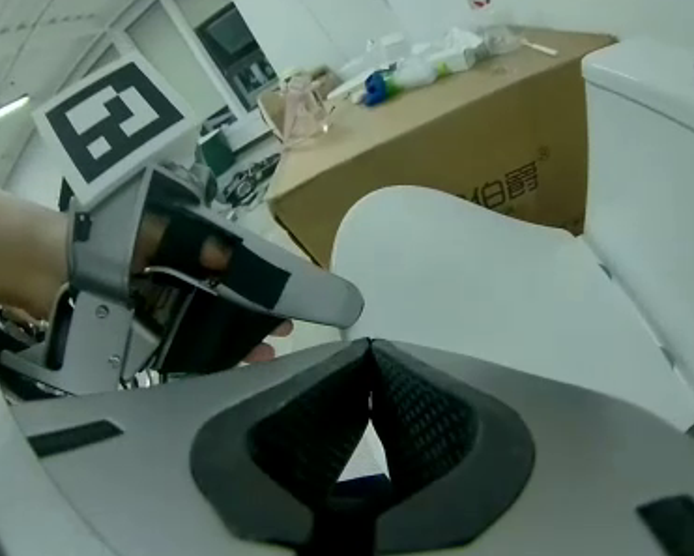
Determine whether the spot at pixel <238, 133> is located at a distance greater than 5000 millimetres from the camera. no
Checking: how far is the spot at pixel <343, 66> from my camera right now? roughly 283.8 centimetres
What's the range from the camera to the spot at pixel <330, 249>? roughly 66.9 centimetres
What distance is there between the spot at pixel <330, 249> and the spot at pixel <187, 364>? roughly 52.4 centimetres
